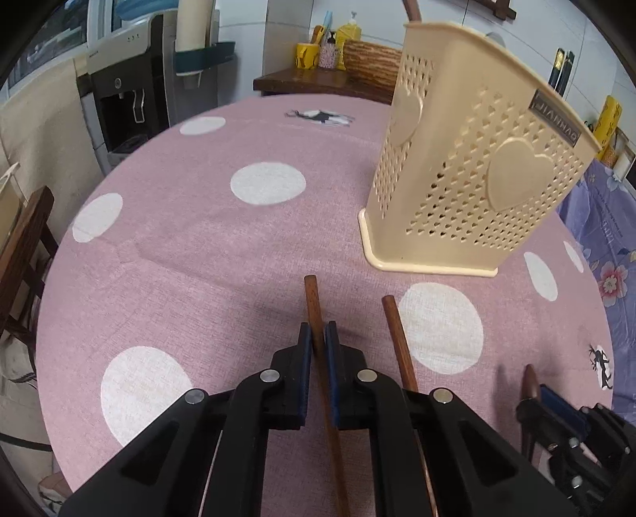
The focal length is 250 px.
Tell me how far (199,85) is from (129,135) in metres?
0.29

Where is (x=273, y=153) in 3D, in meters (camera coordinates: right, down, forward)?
(-0.049, -0.123, 0.241)

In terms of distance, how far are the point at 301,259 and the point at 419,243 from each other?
0.259 feet

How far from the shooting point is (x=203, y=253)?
0.15 meters

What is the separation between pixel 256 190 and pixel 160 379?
0.540 feet

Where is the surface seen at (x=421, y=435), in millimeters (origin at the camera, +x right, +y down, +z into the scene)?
(35, 57, 63)

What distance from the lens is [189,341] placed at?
0.393 ft

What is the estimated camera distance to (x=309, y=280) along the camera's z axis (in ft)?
0.49

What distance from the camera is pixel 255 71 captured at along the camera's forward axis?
53.4 cm

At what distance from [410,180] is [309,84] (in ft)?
1.90

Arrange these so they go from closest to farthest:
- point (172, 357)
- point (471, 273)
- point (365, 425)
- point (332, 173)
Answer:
point (365, 425), point (172, 357), point (471, 273), point (332, 173)

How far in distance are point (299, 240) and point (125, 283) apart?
13.3 centimetres

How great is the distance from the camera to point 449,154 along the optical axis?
0.303 feet

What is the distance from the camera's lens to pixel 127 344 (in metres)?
0.11

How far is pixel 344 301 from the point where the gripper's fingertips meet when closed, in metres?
0.03

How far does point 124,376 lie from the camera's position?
0.321ft

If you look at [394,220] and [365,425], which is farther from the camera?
[394,220]

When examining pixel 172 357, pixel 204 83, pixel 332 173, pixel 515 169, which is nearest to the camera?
pixel 515 169

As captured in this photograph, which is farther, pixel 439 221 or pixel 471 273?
pixel 471 273

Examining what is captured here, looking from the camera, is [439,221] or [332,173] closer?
[439,221]

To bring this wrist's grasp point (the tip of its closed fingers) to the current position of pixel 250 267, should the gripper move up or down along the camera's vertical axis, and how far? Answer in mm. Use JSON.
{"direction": "up", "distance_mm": 35}

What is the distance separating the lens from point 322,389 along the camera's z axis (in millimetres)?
114

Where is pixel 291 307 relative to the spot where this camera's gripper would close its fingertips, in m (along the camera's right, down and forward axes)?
(-0.016, -0.011, 0.011)

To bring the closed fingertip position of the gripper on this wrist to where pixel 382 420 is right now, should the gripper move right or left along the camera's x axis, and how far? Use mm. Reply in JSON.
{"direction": "right", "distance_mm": 18}

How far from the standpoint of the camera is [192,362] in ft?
0.37

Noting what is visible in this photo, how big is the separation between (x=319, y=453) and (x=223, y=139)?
0.32 metres

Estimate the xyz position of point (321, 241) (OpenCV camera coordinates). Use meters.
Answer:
(0.002, -0.018, 0.174)
